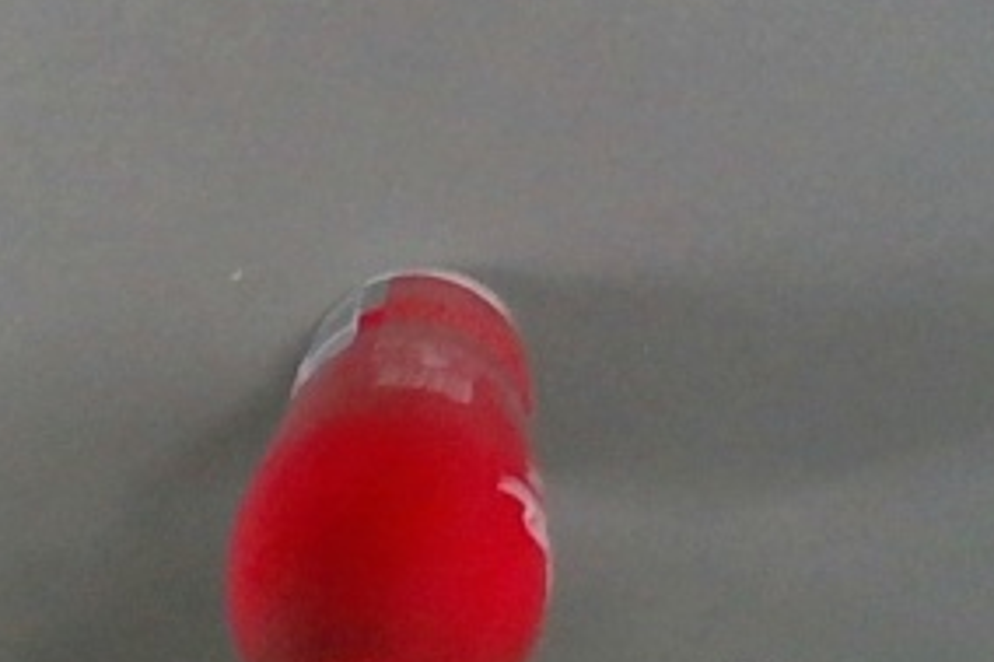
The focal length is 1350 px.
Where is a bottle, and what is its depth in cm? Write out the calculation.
Location: (390, 548)
Endpoints: (233, 628), (534, 639)
Size in the image = sqrt((534 - 233)**2 + (639 - 628)**2) = 301 px
True size ~ 4.2 cm
Distance = focal length * true size / size in the image = 1350 * 4.2 / 301 = 18.8 cm
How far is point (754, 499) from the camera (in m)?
0.316
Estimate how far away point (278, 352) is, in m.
0.312
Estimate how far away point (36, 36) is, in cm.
30.1
